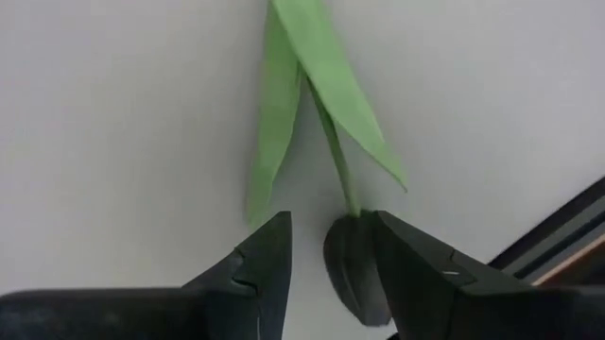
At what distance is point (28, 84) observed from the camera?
0.11m

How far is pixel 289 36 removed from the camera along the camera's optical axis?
0.10 metres

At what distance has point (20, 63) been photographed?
0.351ft

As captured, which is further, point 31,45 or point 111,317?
point 31,45

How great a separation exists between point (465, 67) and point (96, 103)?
0.14 meters

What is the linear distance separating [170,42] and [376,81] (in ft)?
0.25

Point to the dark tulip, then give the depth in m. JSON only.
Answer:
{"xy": [354, 264], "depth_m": 0.118}

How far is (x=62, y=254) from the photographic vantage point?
0.438 feet

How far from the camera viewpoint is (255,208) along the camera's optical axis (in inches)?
5.05

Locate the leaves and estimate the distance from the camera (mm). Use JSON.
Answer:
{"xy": [280, 104], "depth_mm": 108}

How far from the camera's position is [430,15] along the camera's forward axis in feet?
0.35

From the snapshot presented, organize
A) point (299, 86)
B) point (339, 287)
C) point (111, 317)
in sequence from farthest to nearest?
point (339, 287)
point (299, 86)
point (111, 317)

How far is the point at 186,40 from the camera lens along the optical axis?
0.11 m

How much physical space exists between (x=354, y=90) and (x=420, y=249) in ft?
0.18

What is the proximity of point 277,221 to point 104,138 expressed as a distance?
0.259ft

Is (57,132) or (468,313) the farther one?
(57,132)

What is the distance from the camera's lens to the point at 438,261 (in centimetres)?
7.0

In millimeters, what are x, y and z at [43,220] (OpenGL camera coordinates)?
(-110, -21, -127)

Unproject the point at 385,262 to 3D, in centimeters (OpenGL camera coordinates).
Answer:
(2.4, -2.7, -9.2)
